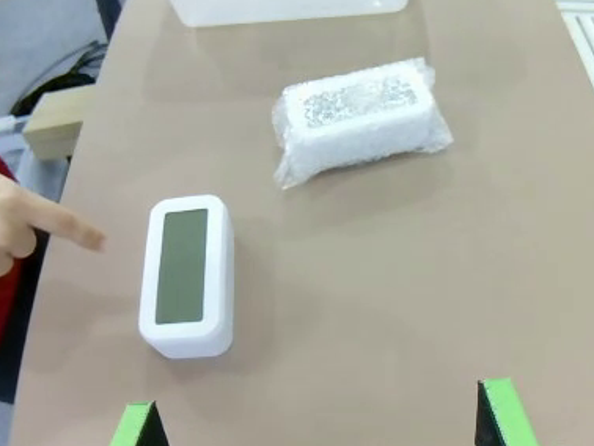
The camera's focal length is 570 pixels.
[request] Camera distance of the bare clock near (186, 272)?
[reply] Around 46.8 centimetres.
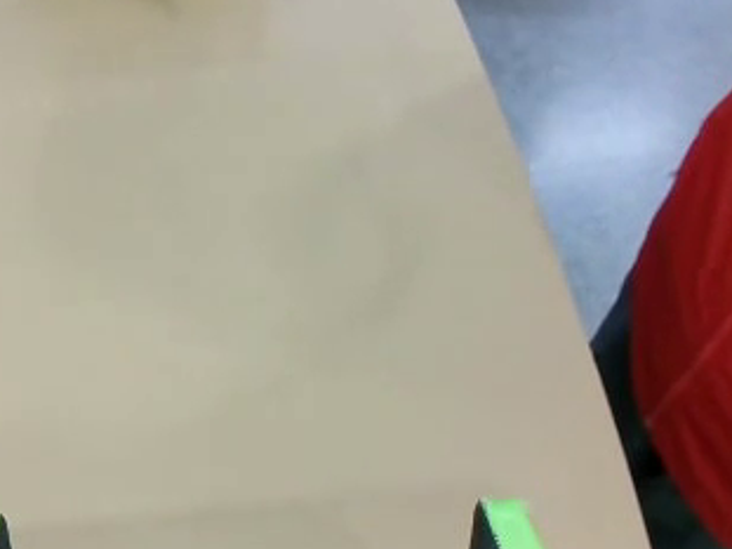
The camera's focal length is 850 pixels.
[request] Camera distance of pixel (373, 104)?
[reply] Around 65.9 centimetres.
